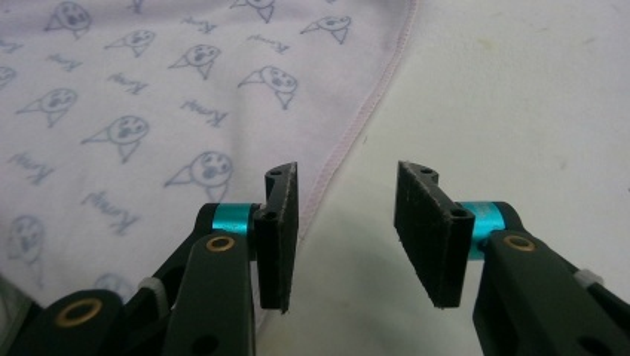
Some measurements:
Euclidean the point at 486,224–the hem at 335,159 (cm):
8
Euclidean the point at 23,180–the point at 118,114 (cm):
5
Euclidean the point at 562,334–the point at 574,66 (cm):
17
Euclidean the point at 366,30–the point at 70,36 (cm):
19
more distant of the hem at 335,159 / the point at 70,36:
point at 70,36
